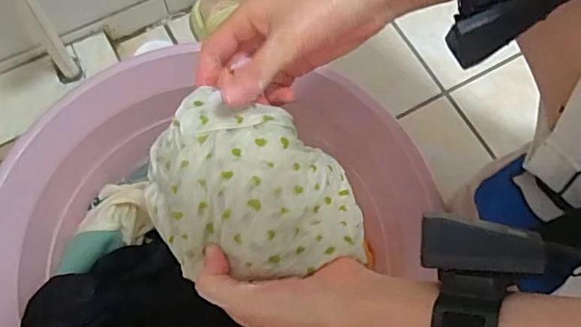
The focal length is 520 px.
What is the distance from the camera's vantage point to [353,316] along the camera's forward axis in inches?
12.30

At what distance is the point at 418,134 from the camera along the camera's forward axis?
725 mm

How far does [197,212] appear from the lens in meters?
0.339

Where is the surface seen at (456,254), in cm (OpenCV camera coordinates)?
(9.8, 5.4, 30.7)

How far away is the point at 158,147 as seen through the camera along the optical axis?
378 mm

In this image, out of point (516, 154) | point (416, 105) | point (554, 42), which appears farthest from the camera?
point (416, 105)

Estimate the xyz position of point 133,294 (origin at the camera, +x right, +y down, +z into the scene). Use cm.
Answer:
(-14.8, 12.4, 49.3)

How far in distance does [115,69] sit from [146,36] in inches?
9.91

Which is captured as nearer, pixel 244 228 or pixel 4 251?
pixel 244 228

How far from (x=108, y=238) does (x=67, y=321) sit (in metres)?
0.115

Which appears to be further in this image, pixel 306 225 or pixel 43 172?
pixel 43 172

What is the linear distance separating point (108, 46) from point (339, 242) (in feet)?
1.772

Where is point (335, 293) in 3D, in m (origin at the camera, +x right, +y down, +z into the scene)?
(0.028, 0.080, 0.320)

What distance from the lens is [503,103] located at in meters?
0.736

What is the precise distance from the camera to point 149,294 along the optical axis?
1.625 ft

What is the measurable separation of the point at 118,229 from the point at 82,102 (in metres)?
0.142

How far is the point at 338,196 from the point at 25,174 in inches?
13.17

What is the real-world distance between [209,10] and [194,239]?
51.2 cm

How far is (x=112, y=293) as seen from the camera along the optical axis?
1.620 ft

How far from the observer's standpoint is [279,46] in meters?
0.331

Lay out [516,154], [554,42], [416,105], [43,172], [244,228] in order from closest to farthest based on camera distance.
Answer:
[244,228] → [554,42] → [516,154] → [43,172] → [416,105]

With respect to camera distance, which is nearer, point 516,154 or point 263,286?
point 263,286

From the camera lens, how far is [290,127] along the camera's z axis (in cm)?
36.6
